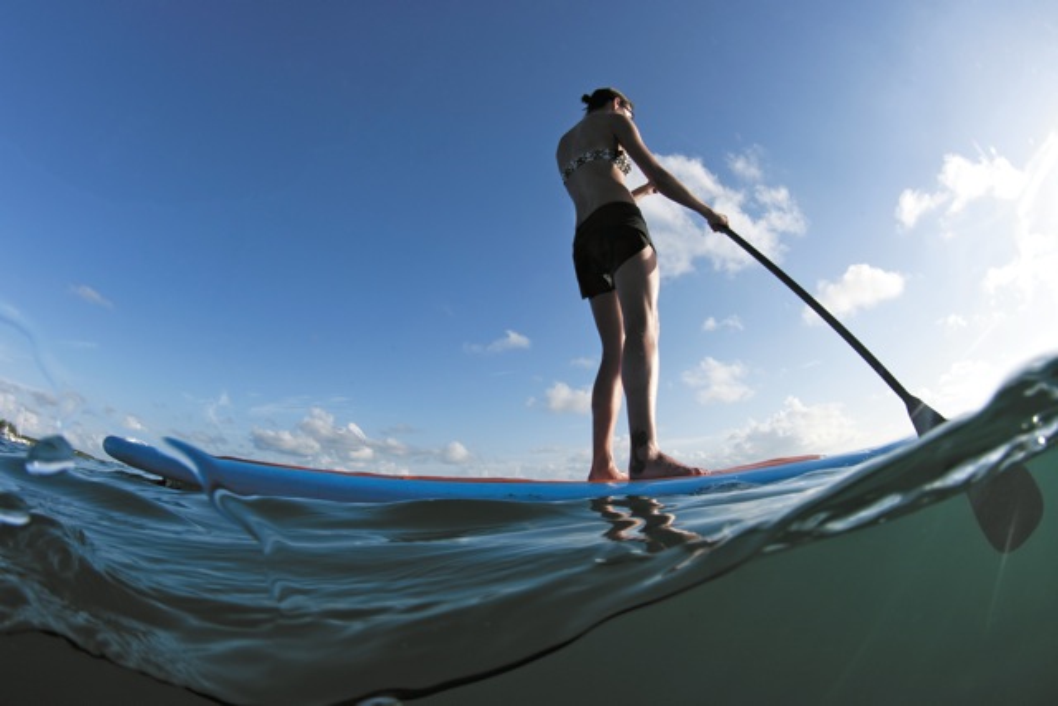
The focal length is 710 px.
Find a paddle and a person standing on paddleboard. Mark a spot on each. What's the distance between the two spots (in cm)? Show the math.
Paddle: at (989, 496), depth ≈ 201.5 cm
Person standing on paddleboard: at (622, 276), depth ≈ 338.0 cm
Gap across the image ≈ 116.1 cm
Depth gap = 338.0 − 201.5 = 136.5 cm
Straight-line distance = √(gap across the image² + depth gap²) = √(116.1² + 136.5²) = 179.2 cm
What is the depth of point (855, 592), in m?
1.95
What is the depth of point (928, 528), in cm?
204.0
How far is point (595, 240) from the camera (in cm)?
353.6
